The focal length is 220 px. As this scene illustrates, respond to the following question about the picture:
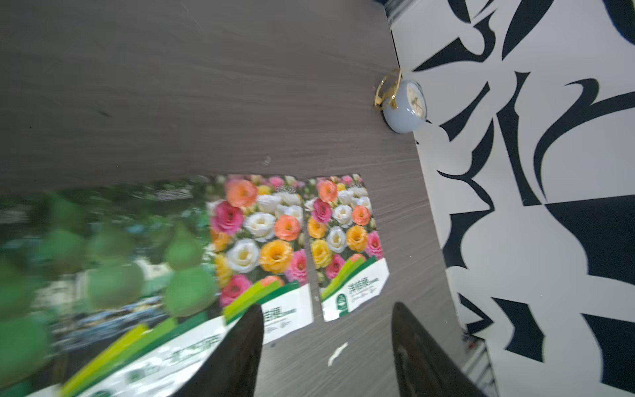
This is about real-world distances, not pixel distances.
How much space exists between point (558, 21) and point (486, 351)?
1.892 ft

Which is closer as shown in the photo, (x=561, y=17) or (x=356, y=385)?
(x=356, y=385)

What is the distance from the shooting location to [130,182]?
198 millimetres

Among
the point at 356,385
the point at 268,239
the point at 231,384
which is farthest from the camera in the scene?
the point at 356,385

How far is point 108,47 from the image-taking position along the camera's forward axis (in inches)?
8.08

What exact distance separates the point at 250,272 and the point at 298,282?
61mm

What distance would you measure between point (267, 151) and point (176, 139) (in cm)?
9.5

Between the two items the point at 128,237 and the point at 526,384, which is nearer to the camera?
the point at 128,237

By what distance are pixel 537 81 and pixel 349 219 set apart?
0.369 m

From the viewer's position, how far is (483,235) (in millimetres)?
450

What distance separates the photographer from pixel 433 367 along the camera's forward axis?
0.062 metres

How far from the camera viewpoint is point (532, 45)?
35.5 cm

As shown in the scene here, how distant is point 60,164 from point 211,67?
0.161 metres

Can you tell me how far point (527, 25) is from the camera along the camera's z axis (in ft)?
1.171

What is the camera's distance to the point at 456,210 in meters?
0.481

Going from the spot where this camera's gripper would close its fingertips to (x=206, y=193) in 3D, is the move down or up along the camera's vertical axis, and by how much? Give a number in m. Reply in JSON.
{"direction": "up", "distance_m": 0.049}

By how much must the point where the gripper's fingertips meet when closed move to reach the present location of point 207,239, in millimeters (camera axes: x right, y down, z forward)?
(-117, -5, 129)

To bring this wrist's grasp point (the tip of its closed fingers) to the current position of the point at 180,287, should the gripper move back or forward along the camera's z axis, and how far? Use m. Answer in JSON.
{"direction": "forward", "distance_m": 0.110}

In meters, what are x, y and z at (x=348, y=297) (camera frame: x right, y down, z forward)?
(0.035, 0.137, 0.307)

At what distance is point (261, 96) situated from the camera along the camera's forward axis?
28.8 cm

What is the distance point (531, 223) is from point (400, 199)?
0.227m

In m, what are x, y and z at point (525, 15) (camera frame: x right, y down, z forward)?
(0.327, -0.266, 0.358)

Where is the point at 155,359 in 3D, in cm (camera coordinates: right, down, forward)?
(-14.1, 13.2, 18.7)

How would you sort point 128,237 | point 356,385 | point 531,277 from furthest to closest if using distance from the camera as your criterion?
point 531,277
point 356,385
point 128,237

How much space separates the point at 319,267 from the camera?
0.291 meters

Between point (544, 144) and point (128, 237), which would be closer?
point (128, 237)

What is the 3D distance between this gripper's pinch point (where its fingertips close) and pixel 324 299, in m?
0.207
